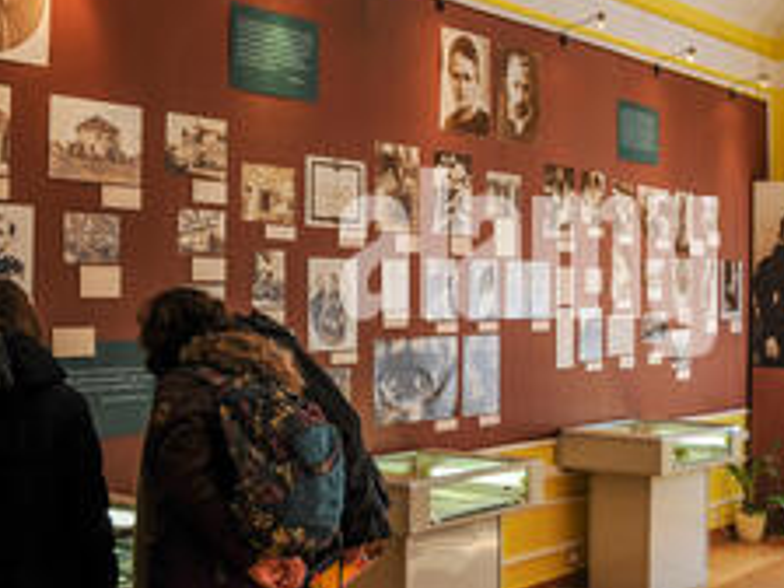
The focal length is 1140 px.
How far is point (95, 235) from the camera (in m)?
4.332
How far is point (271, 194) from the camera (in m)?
5.000
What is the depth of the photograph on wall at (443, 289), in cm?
588.3
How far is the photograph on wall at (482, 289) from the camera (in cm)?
616.0
